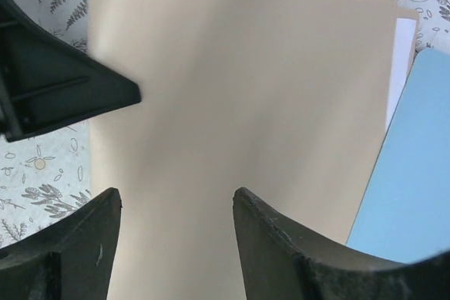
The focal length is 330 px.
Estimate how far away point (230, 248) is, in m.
0.29
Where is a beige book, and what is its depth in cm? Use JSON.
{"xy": [298, 111], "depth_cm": 27.0}
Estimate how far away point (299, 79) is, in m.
0.26
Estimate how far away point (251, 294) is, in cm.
11.2
